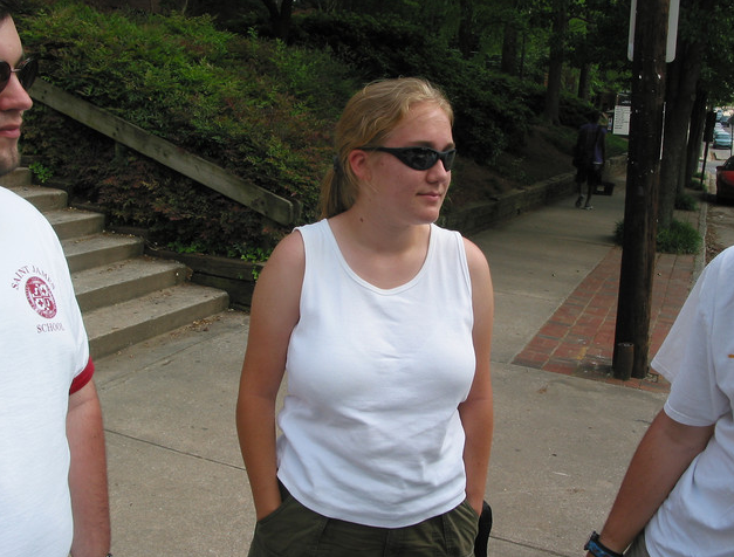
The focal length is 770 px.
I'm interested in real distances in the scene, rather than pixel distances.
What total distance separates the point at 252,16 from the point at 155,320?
399 inches

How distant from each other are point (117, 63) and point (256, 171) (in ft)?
6.72

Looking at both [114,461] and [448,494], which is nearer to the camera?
[448,494]

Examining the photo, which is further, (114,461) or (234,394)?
(234,394)

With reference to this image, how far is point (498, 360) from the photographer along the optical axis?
592 centimetres

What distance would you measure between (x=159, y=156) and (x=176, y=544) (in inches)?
170

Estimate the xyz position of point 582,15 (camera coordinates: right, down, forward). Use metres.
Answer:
(3.83, -4.68, 13.64)

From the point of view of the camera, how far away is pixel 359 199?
81.7 inches

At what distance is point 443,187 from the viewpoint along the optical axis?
2.03 meters

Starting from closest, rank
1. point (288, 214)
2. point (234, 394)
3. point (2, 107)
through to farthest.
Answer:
point (2, 107) < point (234, 394) < point (288, 214)

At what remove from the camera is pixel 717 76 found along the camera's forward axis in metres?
14.9

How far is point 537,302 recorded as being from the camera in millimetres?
7811

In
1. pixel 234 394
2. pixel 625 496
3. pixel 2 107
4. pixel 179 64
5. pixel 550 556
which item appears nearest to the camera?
pixel 2 107

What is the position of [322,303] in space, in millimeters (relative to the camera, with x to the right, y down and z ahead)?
(-109, 62, 1889)

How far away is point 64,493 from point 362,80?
11.2 metres

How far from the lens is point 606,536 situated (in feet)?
6.06

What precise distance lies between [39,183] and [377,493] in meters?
6.46

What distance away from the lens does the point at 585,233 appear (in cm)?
1262

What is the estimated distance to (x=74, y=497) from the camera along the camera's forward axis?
5.89 feet

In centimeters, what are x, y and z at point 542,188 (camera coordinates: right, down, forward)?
(349, -178, 1528)

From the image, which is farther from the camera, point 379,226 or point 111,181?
point 111,181

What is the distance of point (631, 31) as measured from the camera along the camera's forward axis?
19.6 ft

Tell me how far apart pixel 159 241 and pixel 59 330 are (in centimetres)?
547
